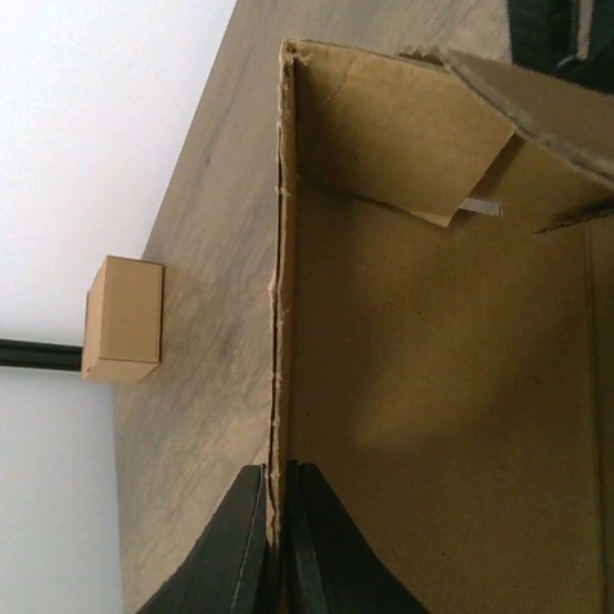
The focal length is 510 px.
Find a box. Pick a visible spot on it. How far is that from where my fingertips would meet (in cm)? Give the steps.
Where the fingertips would meet: at (280, 493), depth ≈ 9.5 cm
Box: at (122, 324), depth ≈ 50.6 cm
Ahead = object depth - fingertip depth = 50.6 - 9.5 = 41.1 cm
Right of the fingertips ≈ -15.6 cm
Down from the fingertips ≈ -2.0 cm
Straight-line distance = √(ahead² + right² + down²) = √(41.1² + (-15.6)² + (-2.0)²) = 44.0 cm
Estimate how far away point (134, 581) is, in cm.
50.3
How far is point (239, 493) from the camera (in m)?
0.077
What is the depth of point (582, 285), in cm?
13.8
